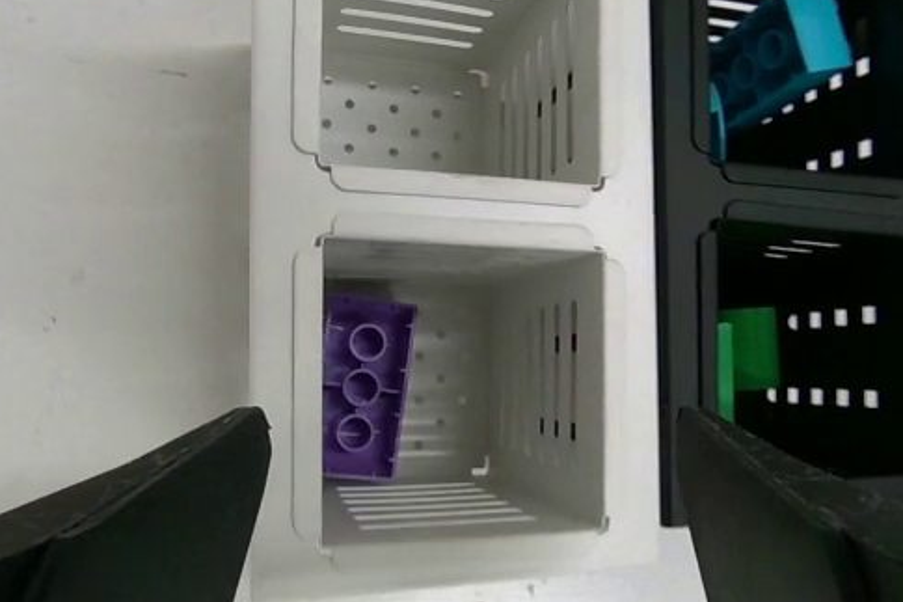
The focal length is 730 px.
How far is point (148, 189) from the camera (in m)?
0.282
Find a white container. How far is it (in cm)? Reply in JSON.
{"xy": [429, 21], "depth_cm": 25.5}
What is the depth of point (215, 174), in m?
0.290
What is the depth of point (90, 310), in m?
0.274
